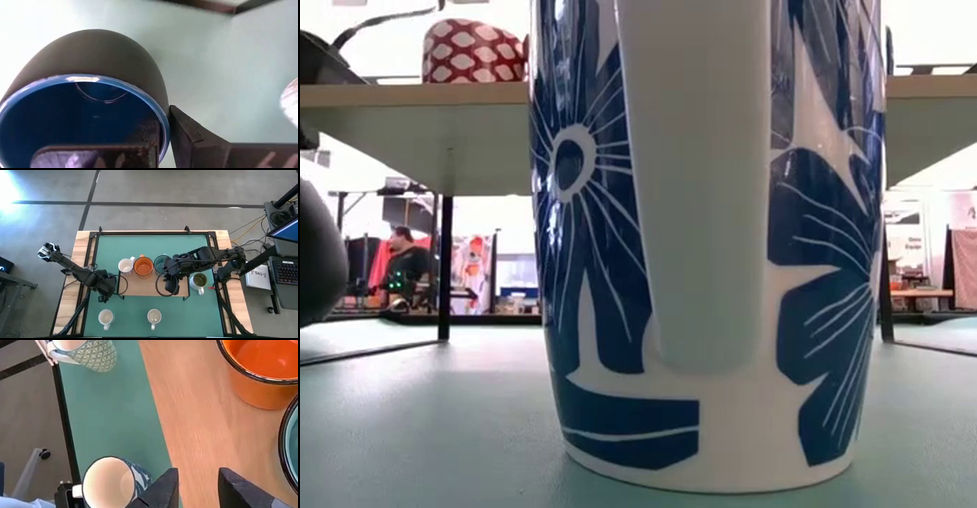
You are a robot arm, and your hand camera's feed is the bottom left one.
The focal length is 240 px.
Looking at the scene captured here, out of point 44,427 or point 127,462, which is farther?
point 44,427

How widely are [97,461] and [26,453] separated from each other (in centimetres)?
144.8

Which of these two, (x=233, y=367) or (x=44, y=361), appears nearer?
(x=233, y=367)

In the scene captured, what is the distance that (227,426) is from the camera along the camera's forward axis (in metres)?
0.271

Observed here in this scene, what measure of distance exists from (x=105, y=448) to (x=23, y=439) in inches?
54.43

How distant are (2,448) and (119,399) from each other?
1521 mm

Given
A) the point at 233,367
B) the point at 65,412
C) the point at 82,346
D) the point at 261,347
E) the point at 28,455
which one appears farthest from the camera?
the point at 28,455

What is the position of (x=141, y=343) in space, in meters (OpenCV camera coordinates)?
(-0.009, -0.109, 0.339)

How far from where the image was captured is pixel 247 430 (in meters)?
0.262

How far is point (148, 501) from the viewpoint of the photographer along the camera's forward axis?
72 millimetres

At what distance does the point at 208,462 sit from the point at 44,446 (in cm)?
149.7

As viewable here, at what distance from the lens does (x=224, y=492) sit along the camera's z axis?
0.091 metres

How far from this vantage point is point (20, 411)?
173.6cm

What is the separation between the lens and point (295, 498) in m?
0.227

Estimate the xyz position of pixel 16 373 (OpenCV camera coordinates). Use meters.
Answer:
(-0.916, -0.347, 1.843)

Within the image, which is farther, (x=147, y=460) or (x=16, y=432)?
(x=16, y=432)

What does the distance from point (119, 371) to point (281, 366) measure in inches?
13.18

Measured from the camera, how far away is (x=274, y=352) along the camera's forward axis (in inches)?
10.31

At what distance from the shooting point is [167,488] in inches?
3.14

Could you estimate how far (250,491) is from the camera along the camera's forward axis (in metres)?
0.076

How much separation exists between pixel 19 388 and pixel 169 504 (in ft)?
6.430

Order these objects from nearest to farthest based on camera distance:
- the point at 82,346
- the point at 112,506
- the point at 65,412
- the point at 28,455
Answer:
the point at 112,506 < the point at 82,346 < the point at 65,412 < the point at 28,455

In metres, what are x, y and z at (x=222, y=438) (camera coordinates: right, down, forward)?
(0.085, 0.017, 0.269)
